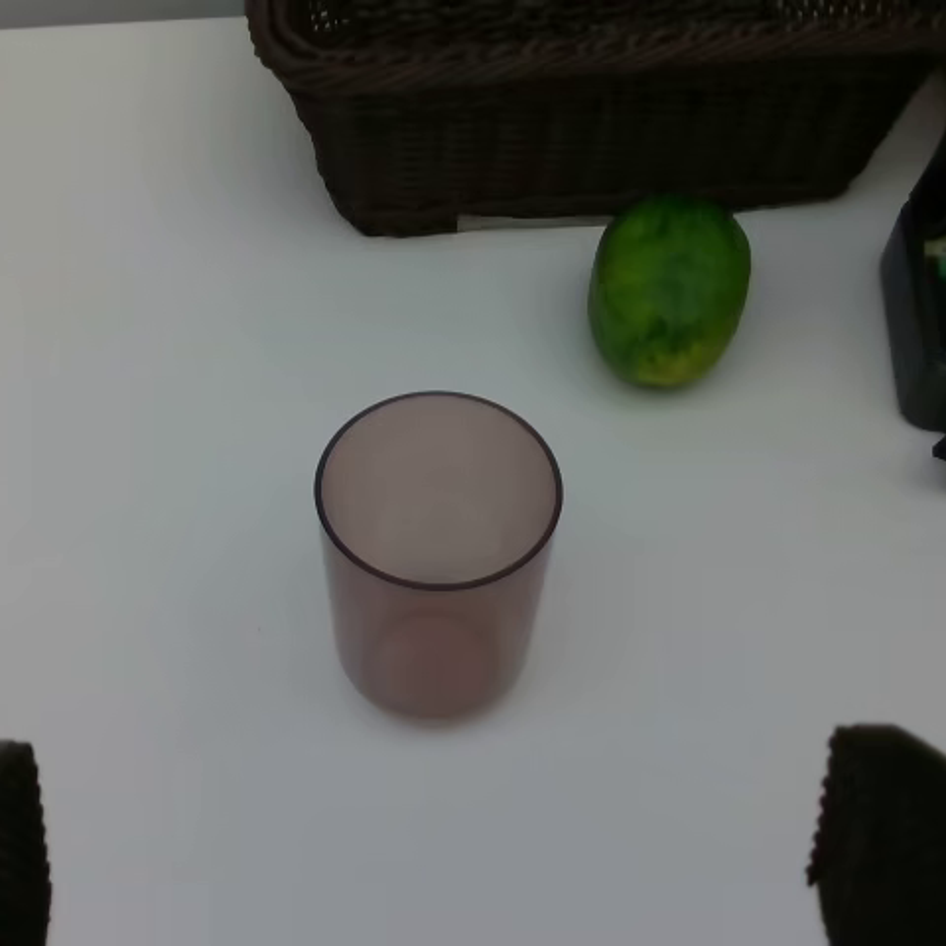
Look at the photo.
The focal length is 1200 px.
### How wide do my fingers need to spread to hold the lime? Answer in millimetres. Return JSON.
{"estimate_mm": 59}

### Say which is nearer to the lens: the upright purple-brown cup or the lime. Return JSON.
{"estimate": "upright purple-brown cup"}

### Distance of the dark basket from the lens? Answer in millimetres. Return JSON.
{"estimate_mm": 499}

